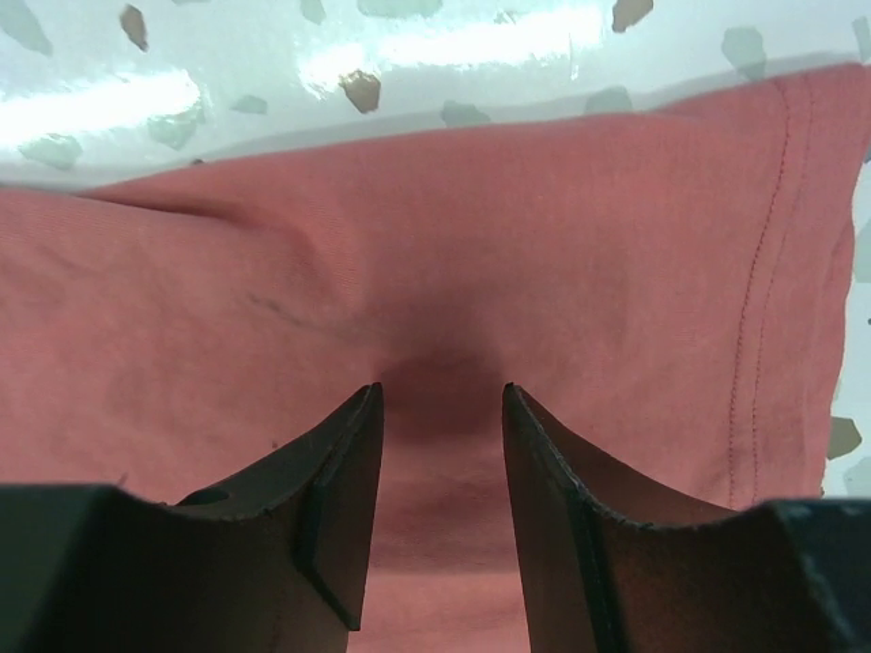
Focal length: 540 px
The left/right displacement of the red cloth at (x=643, y=268) relative to the tool tip is 54 mm right.
Projected onto the approach axis, the distance from the fingertips to the red cloth at (x=643, y=268) comes to 24 mm.
